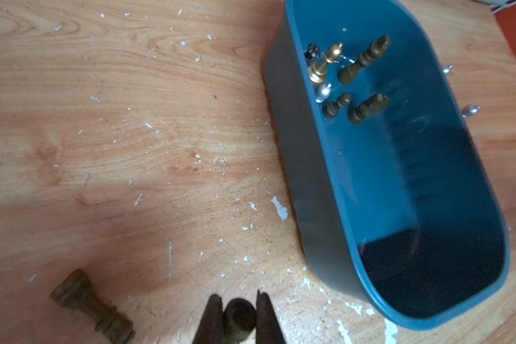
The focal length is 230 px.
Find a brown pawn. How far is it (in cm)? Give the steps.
Location: (74, 296)
Opposite edges: (63, 281), (132, 339)
Size in pixels = √((132 - 63)² + (339 - 281)²) = 90 px
Actual size ≈ 4.8 cm
Depth = focal length · actual size / size in pixels = 230 · 4.8 / 90 = 12.3 cm
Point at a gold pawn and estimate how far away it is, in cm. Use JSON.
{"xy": [317, 68], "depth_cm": 22.6}
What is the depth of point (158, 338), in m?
0.140
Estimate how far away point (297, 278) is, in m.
0.181
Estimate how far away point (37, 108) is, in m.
0.151
